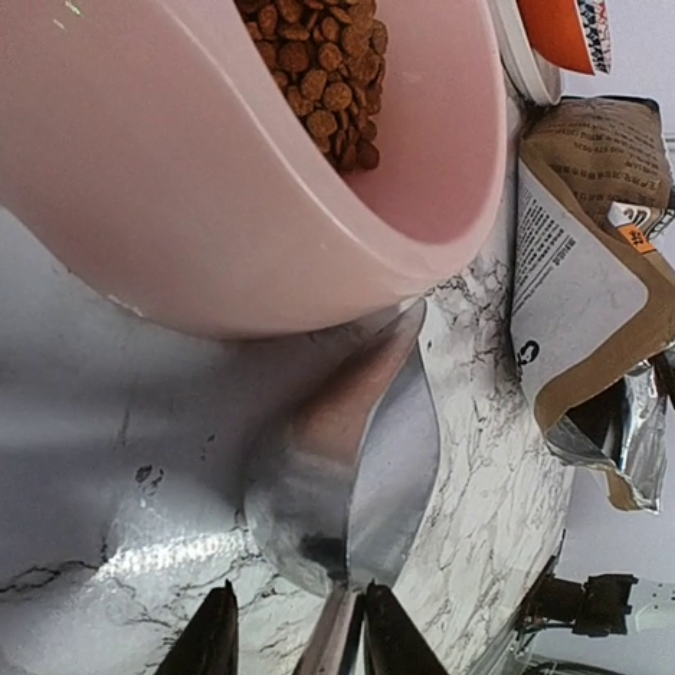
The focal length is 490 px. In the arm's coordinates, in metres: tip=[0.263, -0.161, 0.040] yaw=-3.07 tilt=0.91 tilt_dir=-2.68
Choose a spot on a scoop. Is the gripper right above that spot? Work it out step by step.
Scoop: pixel (341, 475)
Where the gripper would land: (191, 551)
Gap right in the picture ≈ 0.013 m
Gap up in the picture ≈ 0.027 m
Picture right, in the arm's axes = (cos(yaw), sin(yaw)) = (cos(-3.07), sin(-3.07)) = (-0.997, -0.072)
Picture up, in the arm's axes = (-sin(yaw), cos(yaw)) = (0.072, -0.997)
Move = gap right · picture right + gap up · picture up = 0.013 · (-0.997, -0.072) + 0.027 · (0.072, -0.997) = (-0.011, -0.028) m
Target = tip + move = (0.263, -0.161) + (-0.011, -0.028) = (0.252, -0.189) m
Length of the move = √((-0.011)² + (-0.028)²) = 0.030 m
Lined up (within 0.02 m)? 0.030 ≥ 0.02, so no
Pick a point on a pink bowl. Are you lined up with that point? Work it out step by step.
Pink bowl: pixel (131, 128)
Where the gripper would land: (191, 551)
Gap right in the picture ≈ -0.033 m
Gap up in the picture ≈ 0.087 m
Picture right, in the arm's axes = (cos(yaw), sin(yaw)) = (cos(-3.07), sin(-3.07)) = (-0.997, -0.072)
Picture up, in the arm's axes = (-sin(yaw), cos(yaw)) = (0.072, -0.997)
Move = gap right · picture right + gap up · picture up = -0.033 · (-0.997, -0.072) + 0.087 · (0.072, -0.997) = (0.039, -0.084) m
Target = tip + move = (0.263, -0.161) + (0.039, -0.084) = (0.302, -0.245) m
Length of the move = √(0.039² + (-0.084)²) = 0.093 m
Lined up (within 0.02 m)? 0.093 ≥ 0.02, so no
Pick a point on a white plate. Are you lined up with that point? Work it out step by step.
White plate: pixel (537, 78)
Where the gripper would land: (191, 551)
Gap right in the picture ≈ 0.293 m
Gap up in the picture ≈ 0.228 m
Picture right, in the arm's axes = (cos(yaw), sin(yaw)) = (cos(-3.07), sin(-3.07)) = (-0.997, -0.072)
Picture up, in the arm's axes = (-sin(yaw), cos(yaw)) = (0.072, -0.997)
Move = gap right · picture right + gap up · picture up = 0.293 · (-0.997, -0.072) + 0.228 · (0.072, -0.997) = (-0.276, -0.248) m
Target = tip + move = (0.263, -0.161) + (-0.276, -0.248) = (-0.013, -0.409) m
Length of the move = √((-0.276)² + (-0.248)²) = 0.371 m
Lined up (within 0.02 m)? 0.371 ≥ 0.02, so no
